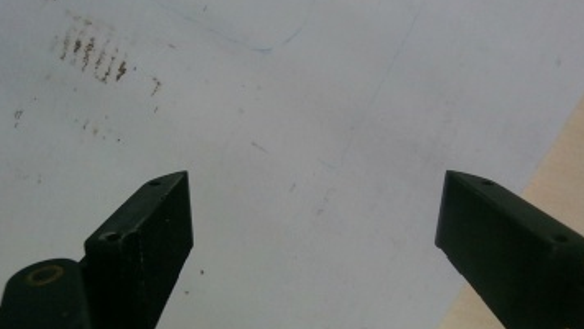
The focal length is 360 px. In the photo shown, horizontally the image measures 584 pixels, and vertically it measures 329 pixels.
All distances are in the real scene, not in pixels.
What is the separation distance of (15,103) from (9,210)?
9.3 centimetres

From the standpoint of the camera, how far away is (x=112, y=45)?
28.6 cm

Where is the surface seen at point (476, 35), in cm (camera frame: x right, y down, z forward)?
(12.8, -9.0, 25.3)

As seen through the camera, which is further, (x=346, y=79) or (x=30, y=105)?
(x=30, y=105)

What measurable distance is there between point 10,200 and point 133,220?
0.313m

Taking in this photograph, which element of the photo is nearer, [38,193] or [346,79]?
[346,79]

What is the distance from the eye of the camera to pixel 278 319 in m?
0.272

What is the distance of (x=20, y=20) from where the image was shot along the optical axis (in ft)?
0.970

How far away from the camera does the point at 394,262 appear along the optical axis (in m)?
0.261

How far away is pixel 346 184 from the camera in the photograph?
265 millimetres

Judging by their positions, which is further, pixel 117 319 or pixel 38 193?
pixel 38 193

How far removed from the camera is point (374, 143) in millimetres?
262

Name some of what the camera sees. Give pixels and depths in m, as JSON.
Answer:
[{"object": "stains", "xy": [94, 51], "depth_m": 0.288}]

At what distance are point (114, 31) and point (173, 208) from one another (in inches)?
10.13

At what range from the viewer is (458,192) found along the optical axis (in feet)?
0.313

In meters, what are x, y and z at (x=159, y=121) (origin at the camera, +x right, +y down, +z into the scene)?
(-0.106, -0.034, 0.282)

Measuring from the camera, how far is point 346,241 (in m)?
0.265
